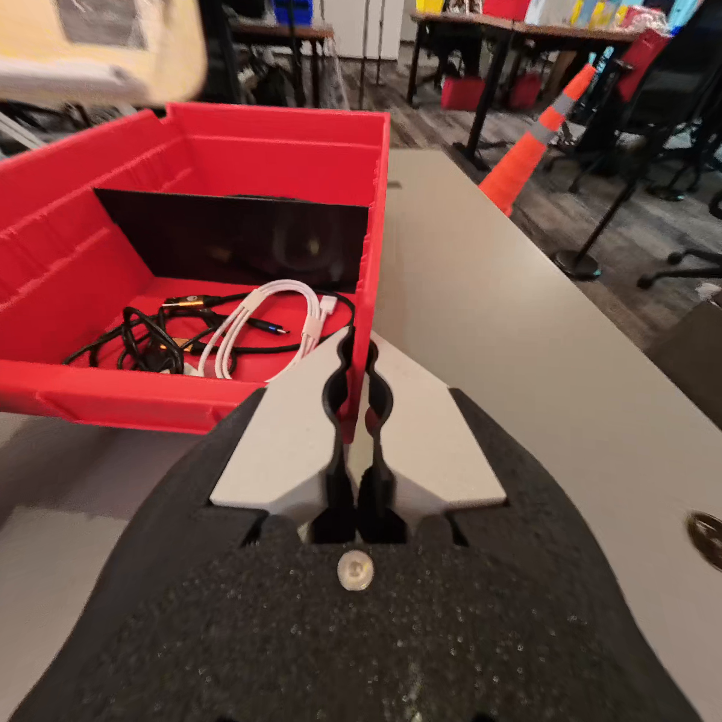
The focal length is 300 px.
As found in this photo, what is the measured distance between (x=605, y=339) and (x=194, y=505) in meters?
0.363

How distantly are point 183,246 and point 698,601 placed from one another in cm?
40.4

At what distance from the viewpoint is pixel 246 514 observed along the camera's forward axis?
62mm

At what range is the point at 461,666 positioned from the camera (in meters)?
0.040

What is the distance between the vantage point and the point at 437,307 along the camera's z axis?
310 millimetres

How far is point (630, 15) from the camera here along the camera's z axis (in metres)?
1.883

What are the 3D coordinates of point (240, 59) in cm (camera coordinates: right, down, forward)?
(-108.8, -271.7, 273.4)

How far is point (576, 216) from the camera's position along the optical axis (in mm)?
1992

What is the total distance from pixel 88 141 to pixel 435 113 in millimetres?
4253

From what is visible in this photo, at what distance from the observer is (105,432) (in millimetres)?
205

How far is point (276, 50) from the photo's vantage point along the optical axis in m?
2.952

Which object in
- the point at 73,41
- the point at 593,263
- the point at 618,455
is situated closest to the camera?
the point at 618,455

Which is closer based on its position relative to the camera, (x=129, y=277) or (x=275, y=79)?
(x=129, y=277)

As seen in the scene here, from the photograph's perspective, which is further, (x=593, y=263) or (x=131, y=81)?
(x=593, y=263)

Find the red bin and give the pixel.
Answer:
(273,156)

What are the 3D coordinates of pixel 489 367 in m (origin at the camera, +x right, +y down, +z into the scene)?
(0.112, 0.006, 0.264)

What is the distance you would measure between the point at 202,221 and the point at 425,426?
0.230 meters

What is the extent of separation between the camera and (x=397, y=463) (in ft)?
0.235
